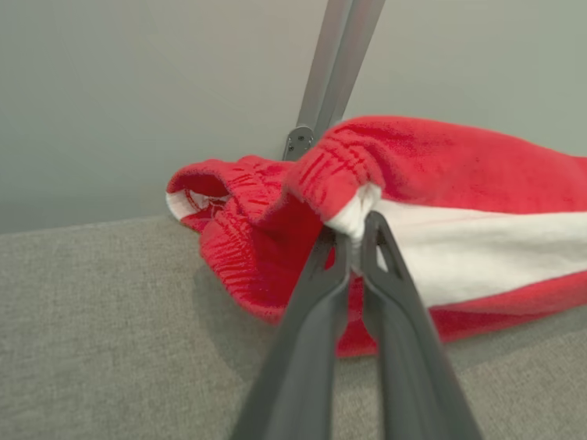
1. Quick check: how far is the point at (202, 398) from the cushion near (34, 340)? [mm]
68 millimetres.
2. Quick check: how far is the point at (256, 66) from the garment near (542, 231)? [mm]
366 millimetres.
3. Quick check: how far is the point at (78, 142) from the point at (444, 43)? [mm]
462 millimetres.
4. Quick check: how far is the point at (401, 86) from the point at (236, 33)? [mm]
243 millimetres.
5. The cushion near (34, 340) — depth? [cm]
16 centimetres.
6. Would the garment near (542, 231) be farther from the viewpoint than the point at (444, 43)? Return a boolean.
False
